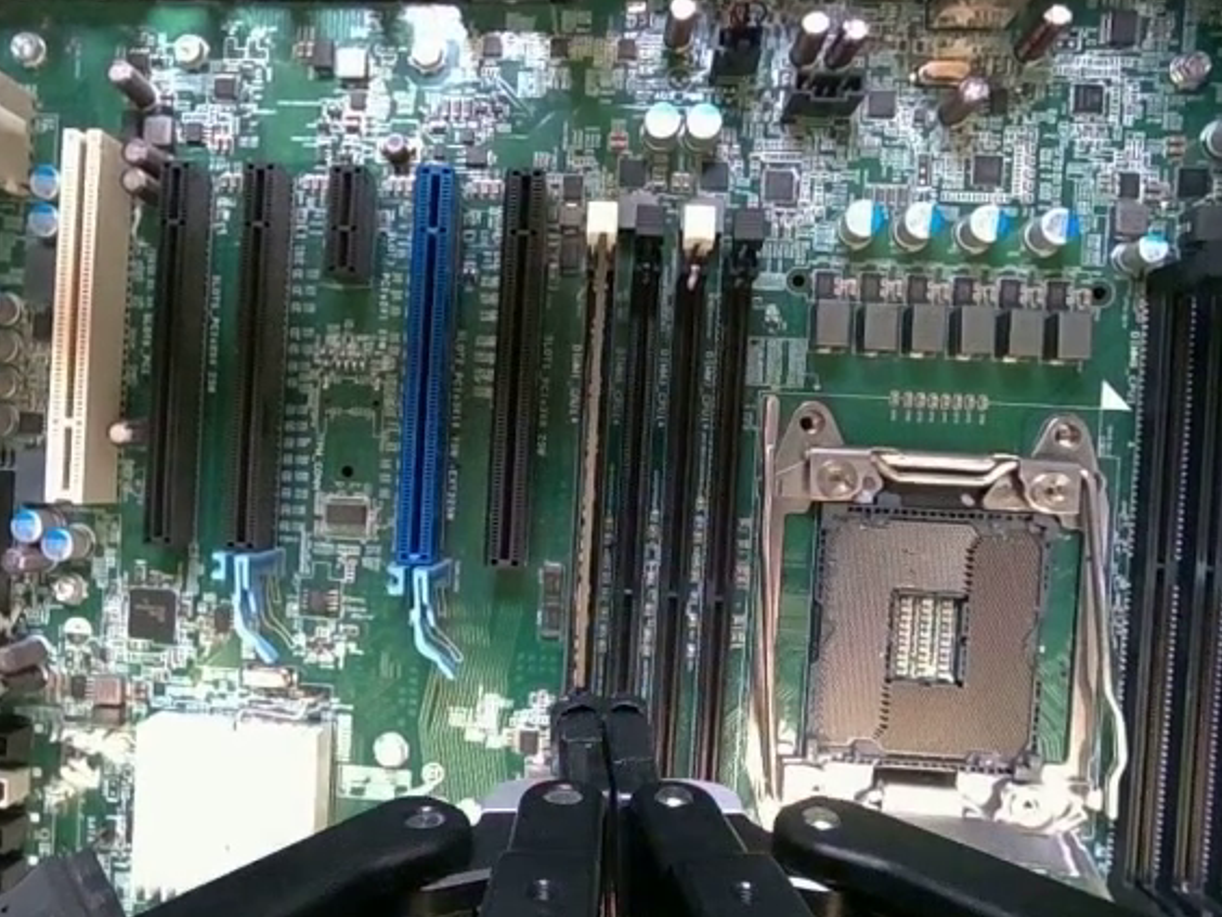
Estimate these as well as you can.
Determine the physical width of the empty CPU socket. I need it in mm. A rough figure will do.
49
